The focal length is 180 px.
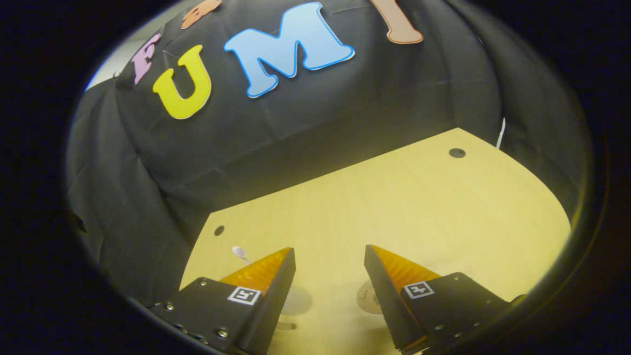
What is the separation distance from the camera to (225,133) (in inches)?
22.90

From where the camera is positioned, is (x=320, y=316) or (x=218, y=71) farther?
(x=218, y=71)

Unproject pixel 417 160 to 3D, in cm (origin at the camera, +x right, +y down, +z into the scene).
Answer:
(30.5, -6.2, 47.1)

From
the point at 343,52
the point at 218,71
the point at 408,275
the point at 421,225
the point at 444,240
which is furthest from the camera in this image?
the point at 218,71

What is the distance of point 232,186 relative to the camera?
74.0cm

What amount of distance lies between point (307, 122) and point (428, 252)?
1.646ft

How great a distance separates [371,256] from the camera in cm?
12.8

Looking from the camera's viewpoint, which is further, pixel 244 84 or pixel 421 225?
pixel 244 84

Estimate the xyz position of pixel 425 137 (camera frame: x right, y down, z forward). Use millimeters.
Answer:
(396, -169, 544)

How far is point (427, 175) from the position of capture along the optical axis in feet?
1.311

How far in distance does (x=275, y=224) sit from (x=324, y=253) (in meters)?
0.218

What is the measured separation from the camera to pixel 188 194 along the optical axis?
747 mm

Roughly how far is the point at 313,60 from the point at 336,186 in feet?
1.427

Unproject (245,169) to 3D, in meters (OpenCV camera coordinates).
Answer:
(-0.280, -0.040, 0.673)

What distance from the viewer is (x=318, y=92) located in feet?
1.537

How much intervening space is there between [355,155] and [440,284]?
0.560 m

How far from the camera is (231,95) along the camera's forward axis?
0.490 meters

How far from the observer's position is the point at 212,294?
5.9 centimetres

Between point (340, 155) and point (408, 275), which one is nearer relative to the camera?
point (408, 275)

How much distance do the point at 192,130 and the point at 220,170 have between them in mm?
234

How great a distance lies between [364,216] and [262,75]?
1.751 ft

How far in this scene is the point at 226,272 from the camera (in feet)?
1.306

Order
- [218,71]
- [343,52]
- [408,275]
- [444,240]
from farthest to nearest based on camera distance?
[218,71], [343,52], [444,240], [408,275]
